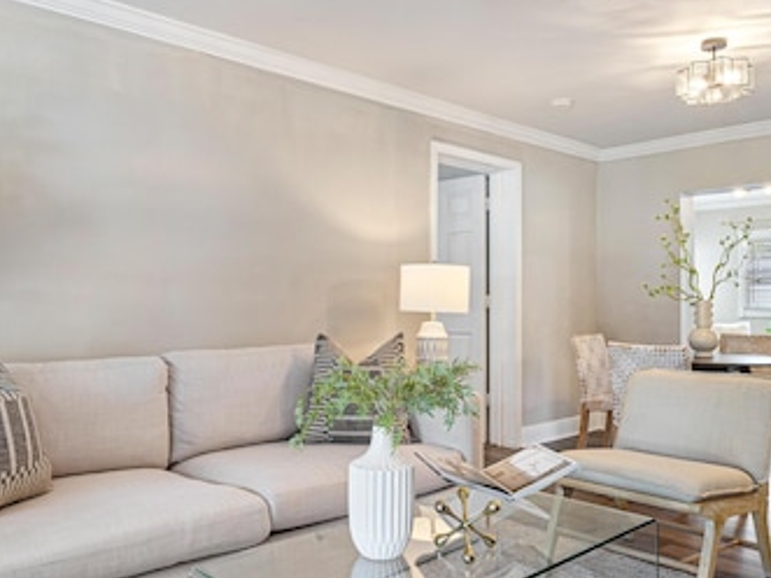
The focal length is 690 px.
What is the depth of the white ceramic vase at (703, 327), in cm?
421.9
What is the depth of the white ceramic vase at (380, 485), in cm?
185.2
